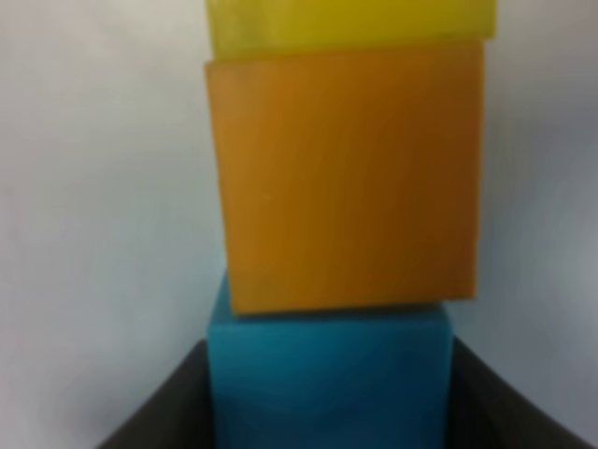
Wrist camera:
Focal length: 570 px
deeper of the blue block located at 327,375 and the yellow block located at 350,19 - The blue block
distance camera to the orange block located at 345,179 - 8.4cm
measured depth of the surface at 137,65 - 11.7cm
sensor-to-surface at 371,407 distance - 10.0cm
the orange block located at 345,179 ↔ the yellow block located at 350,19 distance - 2.2cm
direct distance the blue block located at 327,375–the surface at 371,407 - 1.0cm
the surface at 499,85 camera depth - 11.8cm
